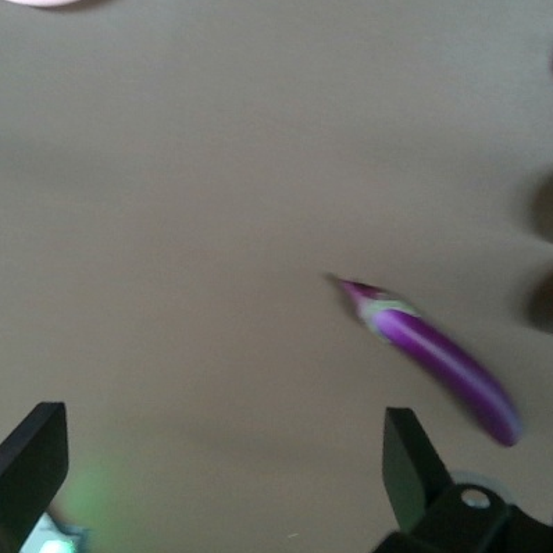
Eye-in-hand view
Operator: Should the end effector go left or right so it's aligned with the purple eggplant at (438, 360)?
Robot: right
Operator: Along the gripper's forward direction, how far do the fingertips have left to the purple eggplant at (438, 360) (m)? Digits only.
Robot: 0.330
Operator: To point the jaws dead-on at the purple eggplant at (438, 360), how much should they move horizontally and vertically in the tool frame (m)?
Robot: 0.176 to the right, 0.085 down
